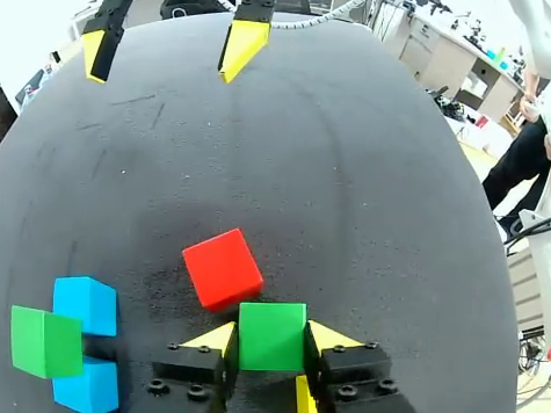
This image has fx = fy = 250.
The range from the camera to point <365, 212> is 17 centimetres.
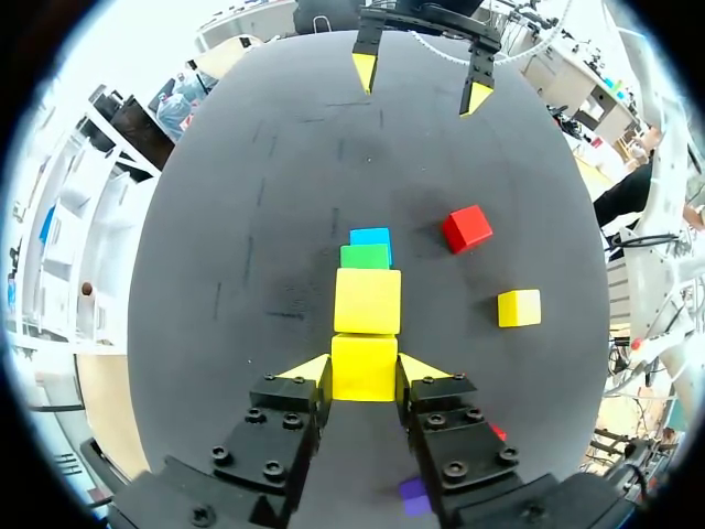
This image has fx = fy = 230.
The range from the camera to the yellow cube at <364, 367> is 9 centimetres.
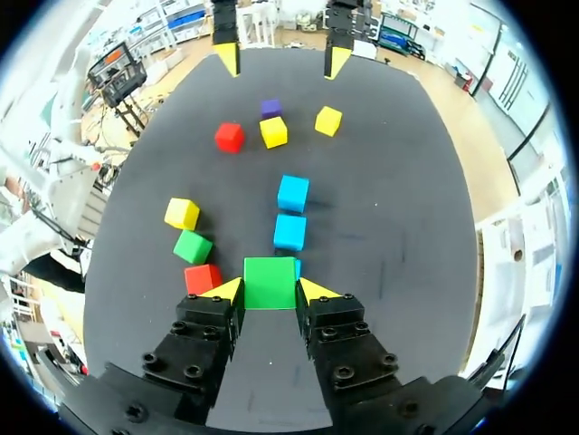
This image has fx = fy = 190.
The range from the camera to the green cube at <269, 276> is 10 centimetres.
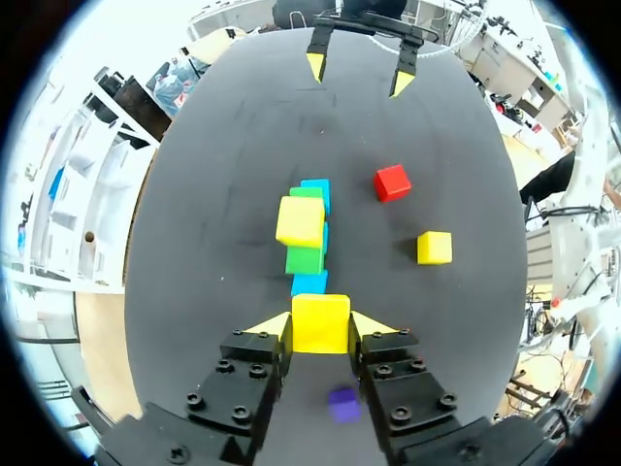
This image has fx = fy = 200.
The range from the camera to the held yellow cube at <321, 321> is 10 centimetres.
